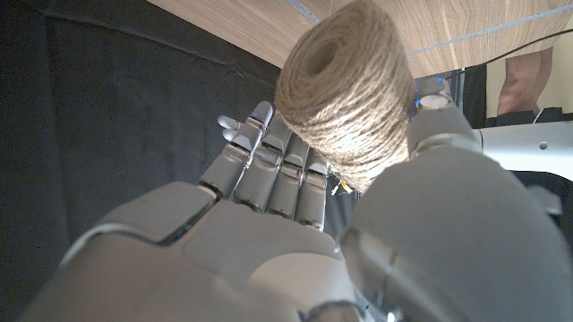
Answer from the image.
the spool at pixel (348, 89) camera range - 84 millimetres
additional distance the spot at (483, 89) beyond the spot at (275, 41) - 975 millimetres
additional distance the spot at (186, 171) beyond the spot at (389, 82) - 470 millimetres
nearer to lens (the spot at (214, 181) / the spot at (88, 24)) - The spot at (214, 181)
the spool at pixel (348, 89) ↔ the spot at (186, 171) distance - 569 millimetres
